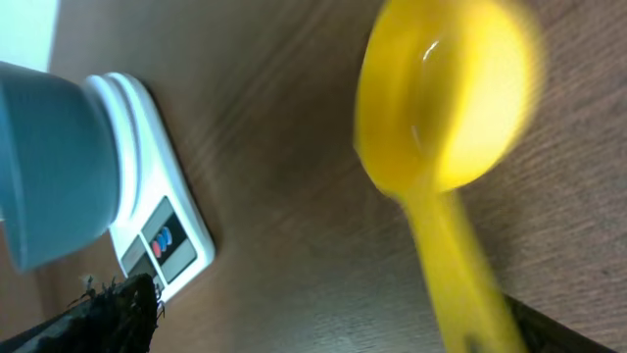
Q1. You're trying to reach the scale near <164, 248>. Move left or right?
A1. left

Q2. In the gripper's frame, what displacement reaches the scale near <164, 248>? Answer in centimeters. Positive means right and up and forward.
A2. (-12.4, -9.5, 14.4)

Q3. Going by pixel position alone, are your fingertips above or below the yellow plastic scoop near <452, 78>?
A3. below

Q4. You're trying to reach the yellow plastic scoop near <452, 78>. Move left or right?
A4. right

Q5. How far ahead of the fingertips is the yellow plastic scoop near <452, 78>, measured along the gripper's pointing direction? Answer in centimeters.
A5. 5.3

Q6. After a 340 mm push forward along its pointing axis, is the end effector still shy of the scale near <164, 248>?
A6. no

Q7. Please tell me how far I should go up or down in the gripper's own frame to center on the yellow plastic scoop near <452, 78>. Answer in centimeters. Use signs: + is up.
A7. 5.5

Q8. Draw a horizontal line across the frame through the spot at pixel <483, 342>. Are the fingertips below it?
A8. no

